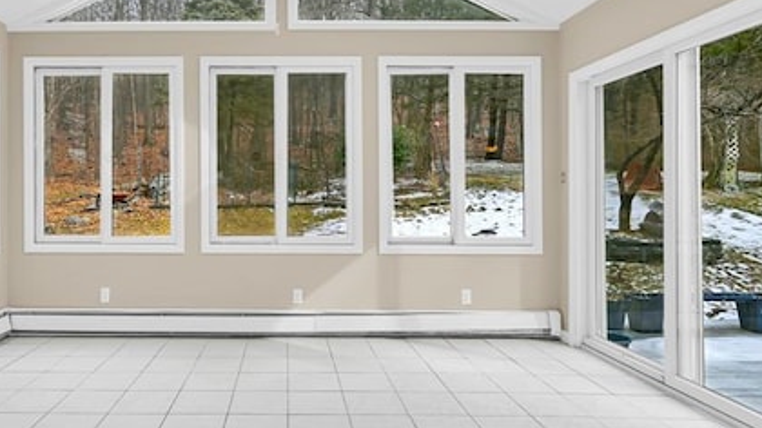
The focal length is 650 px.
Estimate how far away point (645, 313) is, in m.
4.37
